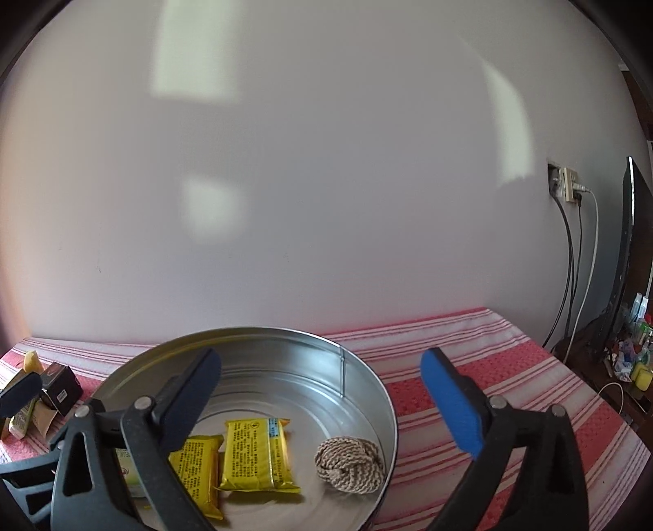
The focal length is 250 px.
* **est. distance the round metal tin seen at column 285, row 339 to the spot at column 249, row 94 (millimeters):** 314
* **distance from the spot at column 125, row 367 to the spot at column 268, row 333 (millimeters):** 164
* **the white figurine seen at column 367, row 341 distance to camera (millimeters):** not in view
